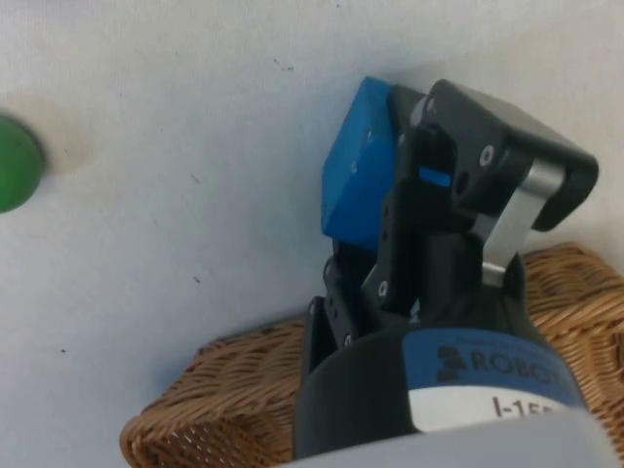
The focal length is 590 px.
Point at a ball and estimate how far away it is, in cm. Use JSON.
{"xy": [15, 164], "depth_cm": 24.7}
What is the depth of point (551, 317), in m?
0.25
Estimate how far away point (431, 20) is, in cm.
23.0
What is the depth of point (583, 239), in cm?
30.3
